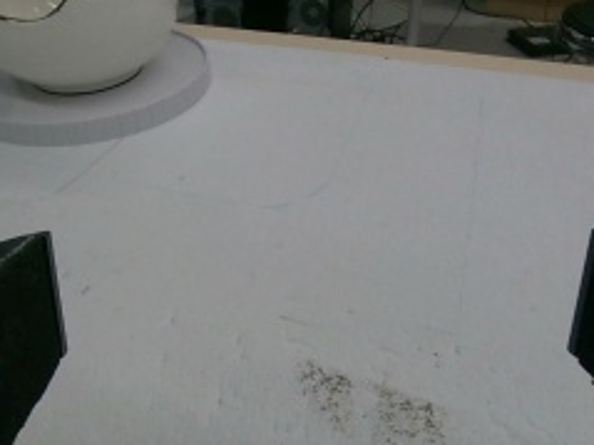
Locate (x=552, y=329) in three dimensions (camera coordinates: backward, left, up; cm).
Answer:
(-21.1, -9.6, -4.1)

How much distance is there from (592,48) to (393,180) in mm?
902

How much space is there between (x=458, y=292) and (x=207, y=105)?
0.676 ft

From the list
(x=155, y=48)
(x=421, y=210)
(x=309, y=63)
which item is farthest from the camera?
(x=309, y=63)

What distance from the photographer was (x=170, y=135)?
323mm

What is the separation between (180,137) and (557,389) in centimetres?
23.2

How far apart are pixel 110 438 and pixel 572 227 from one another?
0.218 metres

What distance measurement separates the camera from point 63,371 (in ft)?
0.624

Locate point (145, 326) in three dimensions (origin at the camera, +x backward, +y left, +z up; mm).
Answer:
(-207, 59, -41)

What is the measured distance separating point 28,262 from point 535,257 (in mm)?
219

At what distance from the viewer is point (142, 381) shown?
0.616 ft

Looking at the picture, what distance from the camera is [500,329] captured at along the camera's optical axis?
8.28 inches

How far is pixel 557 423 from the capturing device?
18.0 centimetres

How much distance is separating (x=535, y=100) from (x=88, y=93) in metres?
0.285

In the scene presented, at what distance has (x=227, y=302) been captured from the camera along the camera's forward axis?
0.219 metres

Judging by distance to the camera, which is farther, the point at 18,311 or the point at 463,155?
the point at 463,155

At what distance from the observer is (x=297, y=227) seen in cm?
25.6

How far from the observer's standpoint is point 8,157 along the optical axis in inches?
11.91

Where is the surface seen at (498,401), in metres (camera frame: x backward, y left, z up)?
(-0.186, -0.067, -0.060)

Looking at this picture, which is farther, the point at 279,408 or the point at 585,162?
the point at 585,162

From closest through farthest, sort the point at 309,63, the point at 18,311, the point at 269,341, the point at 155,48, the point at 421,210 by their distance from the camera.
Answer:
the point at 18,311 → the point at 269,341 → the point at 421,210 → the point at 155,48 → the point at 309,63

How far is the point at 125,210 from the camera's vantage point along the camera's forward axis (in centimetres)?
26.5

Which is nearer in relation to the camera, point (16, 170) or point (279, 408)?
point (279, 408)
